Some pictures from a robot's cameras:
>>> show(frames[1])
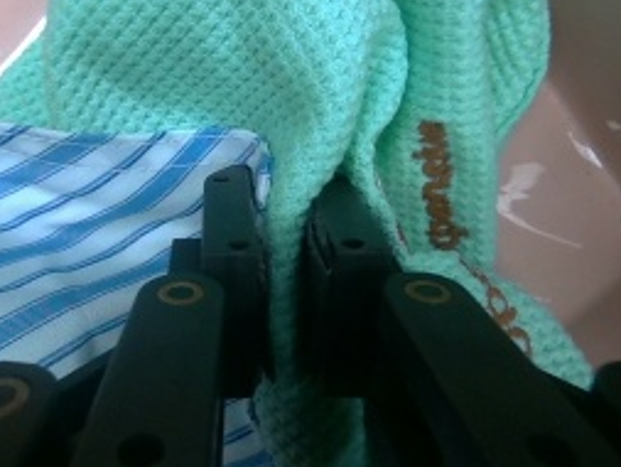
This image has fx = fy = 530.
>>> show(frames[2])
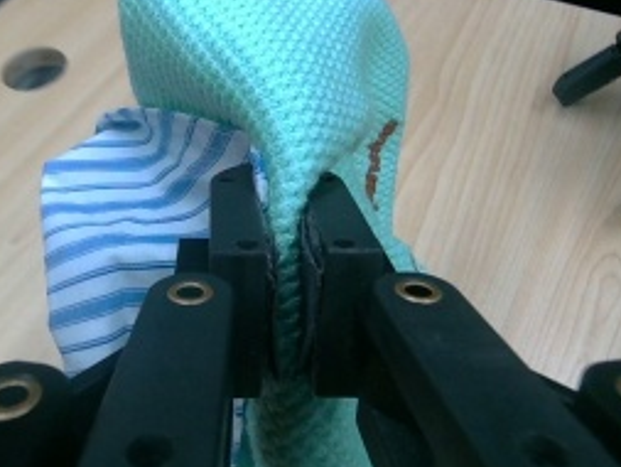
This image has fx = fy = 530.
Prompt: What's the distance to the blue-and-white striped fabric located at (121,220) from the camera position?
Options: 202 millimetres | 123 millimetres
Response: 123 millimetres

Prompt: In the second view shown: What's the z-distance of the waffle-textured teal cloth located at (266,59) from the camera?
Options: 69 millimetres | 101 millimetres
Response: 101 millimetres

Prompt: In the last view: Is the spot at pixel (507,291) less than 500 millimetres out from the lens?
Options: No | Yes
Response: Yes

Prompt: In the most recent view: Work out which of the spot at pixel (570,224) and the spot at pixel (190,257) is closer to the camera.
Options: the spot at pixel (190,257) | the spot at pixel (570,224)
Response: the spot at pixel (190,257)

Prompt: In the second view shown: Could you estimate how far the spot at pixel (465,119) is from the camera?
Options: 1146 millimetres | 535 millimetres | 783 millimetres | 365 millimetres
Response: 365 millimetres

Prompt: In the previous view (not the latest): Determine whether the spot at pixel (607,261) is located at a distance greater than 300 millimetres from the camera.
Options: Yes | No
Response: No

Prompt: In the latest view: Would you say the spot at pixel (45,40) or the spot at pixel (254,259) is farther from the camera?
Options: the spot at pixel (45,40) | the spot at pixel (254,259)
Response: the spot at pixel (45,40)

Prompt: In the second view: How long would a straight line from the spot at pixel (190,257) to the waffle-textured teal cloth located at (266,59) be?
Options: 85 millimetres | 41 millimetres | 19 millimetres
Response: 41 millimetres

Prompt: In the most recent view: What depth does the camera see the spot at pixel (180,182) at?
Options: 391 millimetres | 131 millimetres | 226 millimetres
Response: 131 millimetres

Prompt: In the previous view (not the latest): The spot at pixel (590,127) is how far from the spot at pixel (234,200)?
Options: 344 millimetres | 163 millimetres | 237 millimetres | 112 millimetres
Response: 112 millimetres

